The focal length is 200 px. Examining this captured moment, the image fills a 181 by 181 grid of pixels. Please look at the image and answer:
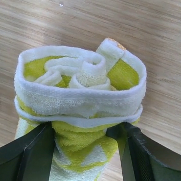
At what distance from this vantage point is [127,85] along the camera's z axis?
124 millimetres

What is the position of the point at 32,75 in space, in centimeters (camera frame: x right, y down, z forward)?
(-3.5, -0.9, 12.2)

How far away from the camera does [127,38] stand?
126 mm

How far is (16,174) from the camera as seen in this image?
7.2cm

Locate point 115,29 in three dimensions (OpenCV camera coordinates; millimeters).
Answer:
(15, -38, 126)

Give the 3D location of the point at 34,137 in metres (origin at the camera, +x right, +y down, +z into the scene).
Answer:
(-0.030, 0.025, 0.104)

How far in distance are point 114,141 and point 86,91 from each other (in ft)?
0.160

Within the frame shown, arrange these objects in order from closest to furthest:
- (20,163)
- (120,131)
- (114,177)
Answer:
1. (20,163)
2. (120,131)
3. (114,177)

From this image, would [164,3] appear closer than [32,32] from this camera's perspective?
Yes

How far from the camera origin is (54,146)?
13.8 centimetres

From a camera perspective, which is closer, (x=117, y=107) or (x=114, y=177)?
(x=117, y=107)

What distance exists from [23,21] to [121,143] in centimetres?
10.8

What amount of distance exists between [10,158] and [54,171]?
0.074 meters

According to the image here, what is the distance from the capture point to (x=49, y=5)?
13.1cm

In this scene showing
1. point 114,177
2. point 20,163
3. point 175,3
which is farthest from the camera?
point 114,177

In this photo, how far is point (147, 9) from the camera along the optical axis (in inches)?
4.56

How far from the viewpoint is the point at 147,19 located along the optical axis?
4.65 inches

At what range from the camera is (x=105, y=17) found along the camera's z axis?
0.125m

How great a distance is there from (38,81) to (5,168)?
64 millimetres

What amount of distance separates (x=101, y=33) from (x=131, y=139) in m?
0.068

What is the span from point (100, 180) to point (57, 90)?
12.5 cm

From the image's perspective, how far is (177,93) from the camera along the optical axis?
13.2 centimetres

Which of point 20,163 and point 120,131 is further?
point 120,131
